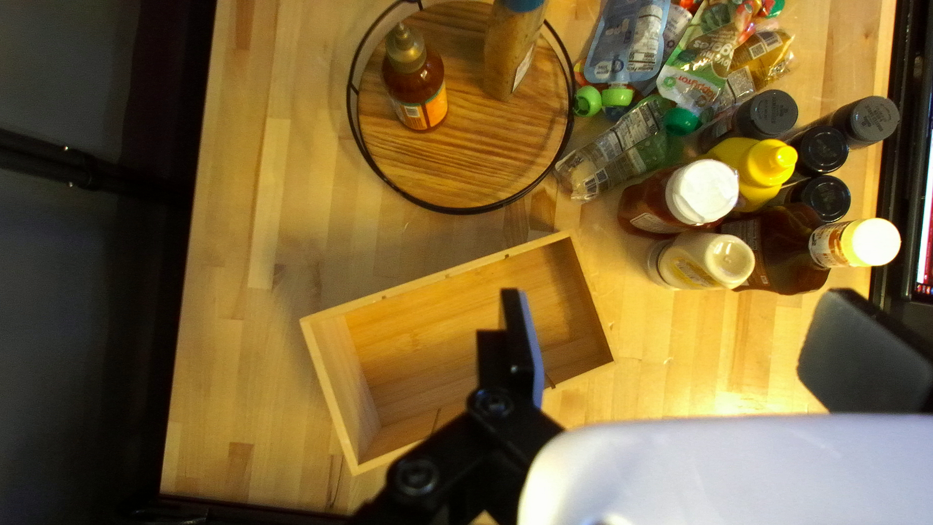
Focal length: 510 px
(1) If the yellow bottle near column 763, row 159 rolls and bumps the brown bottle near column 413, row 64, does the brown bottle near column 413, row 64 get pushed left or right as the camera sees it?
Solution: left
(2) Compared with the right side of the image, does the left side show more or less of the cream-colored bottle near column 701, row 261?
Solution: less
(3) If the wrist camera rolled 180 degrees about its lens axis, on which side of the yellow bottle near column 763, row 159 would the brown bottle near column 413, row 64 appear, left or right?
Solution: right
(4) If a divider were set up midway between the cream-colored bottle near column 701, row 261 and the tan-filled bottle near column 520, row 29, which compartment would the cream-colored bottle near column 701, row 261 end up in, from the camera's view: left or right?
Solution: right
